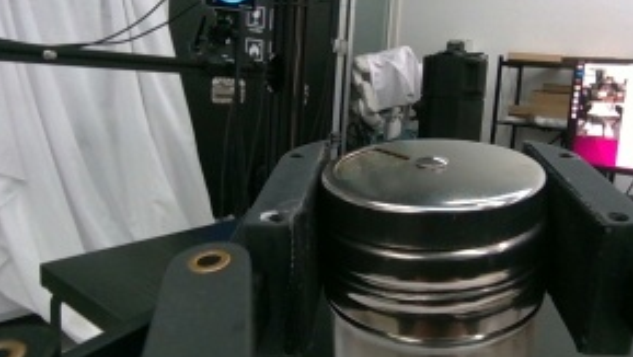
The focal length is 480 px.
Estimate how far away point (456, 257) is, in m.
0.07
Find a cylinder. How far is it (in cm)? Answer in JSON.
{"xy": [432, 202], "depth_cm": 7.6}
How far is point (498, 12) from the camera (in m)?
3.18
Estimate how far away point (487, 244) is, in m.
0.08
